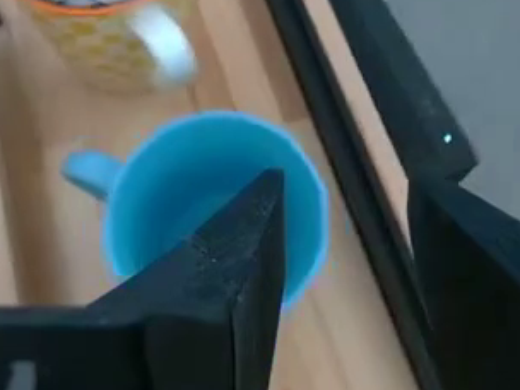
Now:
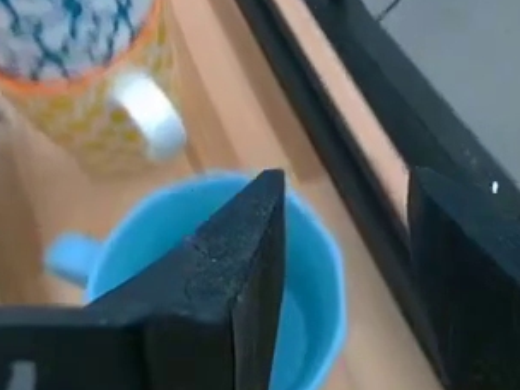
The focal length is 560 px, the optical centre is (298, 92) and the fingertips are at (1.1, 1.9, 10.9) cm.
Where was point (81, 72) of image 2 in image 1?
[107, 3]
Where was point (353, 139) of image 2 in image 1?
[341, 95]
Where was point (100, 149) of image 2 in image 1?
[108, 70]
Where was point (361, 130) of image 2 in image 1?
[350, 91]
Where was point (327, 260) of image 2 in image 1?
[312, 191]
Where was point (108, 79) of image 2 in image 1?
[131, 12]
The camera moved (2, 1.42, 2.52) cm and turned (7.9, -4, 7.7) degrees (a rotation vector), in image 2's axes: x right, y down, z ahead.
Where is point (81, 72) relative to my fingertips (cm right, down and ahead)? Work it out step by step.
Same point in image 1: (107, 3)
Lens distortion: small
Corrected for the turn = (107, 3) rotated by (-7.9, 4, -7.7) degrees = (146, 105)
Shift in x = 146 - 81 = 65 px
Pixels from centre = 146 - 298 = -152 px
Depth = (focal length * move right - pixels from centre * move ahead) / shift = (560 * 2 - (-152) * 2.52) / 65 = (1120 - (-383.04)) / 65 = 1503.04 / 65 = 23.1 cm
Right of the camera = (x - centre x) * depth / focal length = (81 - 298) * 23.1 / 560 = -9.0 cm
Down from the camera = (y - centre y) * depth / focal length = (72 - 92) * 23.1 / 560 = -0.8 cm
Offset = (right, down, depth) - fingertips = (-9.0, -0.8, 23.1) - (1.1, 1.9, 10.9) = (-10.1, -2.7, 12.2) cm
Is that point where the fingertips would close? no
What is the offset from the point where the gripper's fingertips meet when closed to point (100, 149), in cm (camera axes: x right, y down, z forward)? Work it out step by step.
Same point in image 1: (108, 70)
Lens distortion: small
Corrected for the turn = (108, 70) rotated by (-7.9, 4, -7.7) degrees = (153, 170)
Shift in x = 153 - 100 = 53 px
Pixels from centre = 153 - 298 = -145 px
Depth = (focal length * move right - pixels from centre * move ahead) / shift = (560 * 2 - (-145) * 2.52) / 53 = (1120 - (-365.4)) / 53 = 1485.4 / 53 = 28.0 cm
Right of the camera = (x - centre x) * depth / focal length = (100 - 298) * 28.0 / 560 = -9.9 cm
Down from the camera = (y - centre y) * depth / focal length = (149 - 92) * 28.0 / 560 = 2.9 cm
Offset = (right, down, depth) - fingertips = (-9.9, 2.9, 28.0) - (1.1, 1.9, 10.9) = (-11.0, 1.0, 17.1) cm
Is that point where the fingertips would close? no
